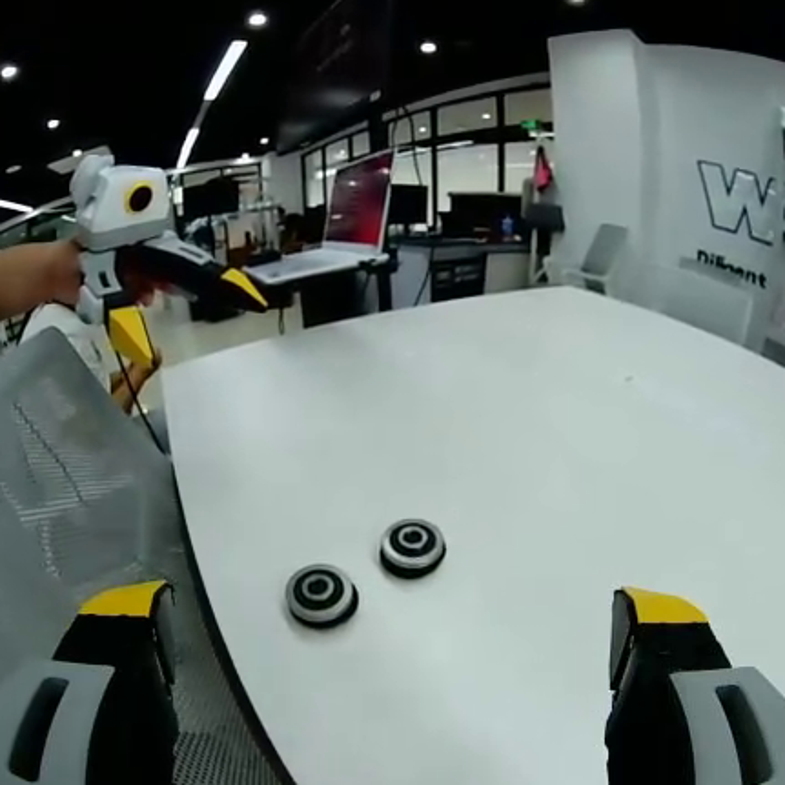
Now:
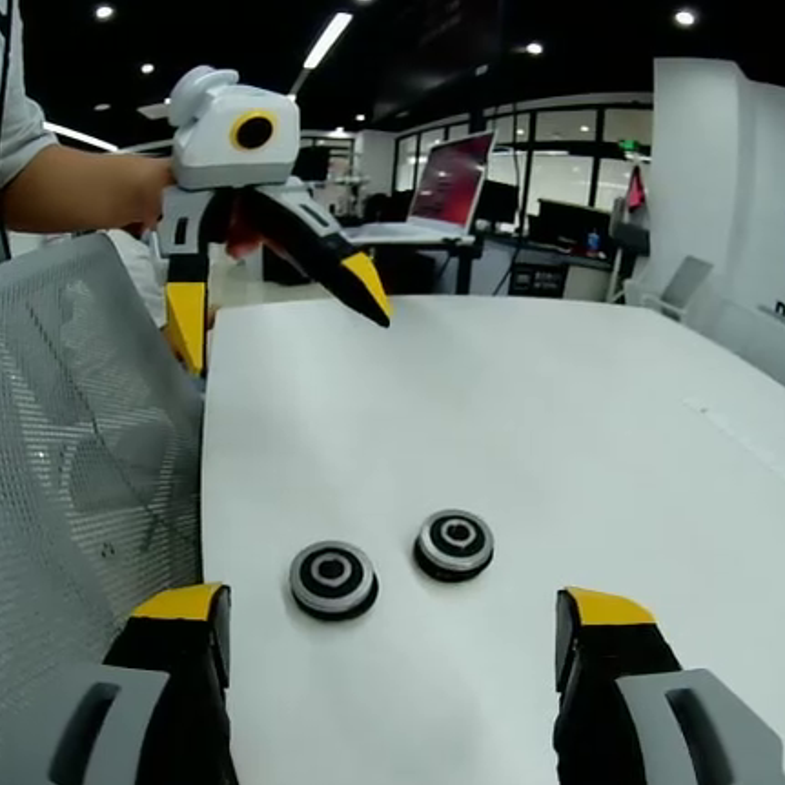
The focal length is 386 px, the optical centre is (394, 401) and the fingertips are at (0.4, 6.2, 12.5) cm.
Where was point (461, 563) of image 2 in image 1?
[420, 561]
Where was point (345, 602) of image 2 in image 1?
[334, 612]
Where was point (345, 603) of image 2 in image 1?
[333, 612]
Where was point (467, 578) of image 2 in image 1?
[427, 573]
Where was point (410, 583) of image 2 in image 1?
[382, 585]
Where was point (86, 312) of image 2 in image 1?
[57, 400]
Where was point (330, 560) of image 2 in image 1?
[316, 579]
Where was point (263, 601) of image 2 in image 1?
[266, 620]
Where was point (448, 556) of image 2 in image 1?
[408, 557]
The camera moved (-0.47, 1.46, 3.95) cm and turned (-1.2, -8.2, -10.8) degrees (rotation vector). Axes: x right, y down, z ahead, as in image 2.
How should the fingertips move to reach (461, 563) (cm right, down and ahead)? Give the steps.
Same point in image 1: (420, 561)
Lens distortion: too large to triangulate
Depth ≈ 18.7 cm
Right of the camera ≈ 3.5 cm
Down from the camera ≈ 8.5 cm
Offset = (right, down, depth) - fingertips = (3.5, 8.5, 18.7) - (0.4, 6.2, 12.5) = (3.1, 2.3, 6.2) cm
Between the fingers? no
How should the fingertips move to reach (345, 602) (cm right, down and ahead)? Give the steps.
Same point in image 1: (334, 612)
Lens distortion: too large to triangulate
Depth ≈ 16.2 cm
Right of the camera ≈ -2.3 cm
Down from the camera ≈ 9.4 cm
Offset = (right, down, depth) - fingertips = (-2.3, 9.4, 16.2) - (0.4, 6.2, 12.5) = (-2.7, 3.2, 3.7) cm
Between the fingers? no
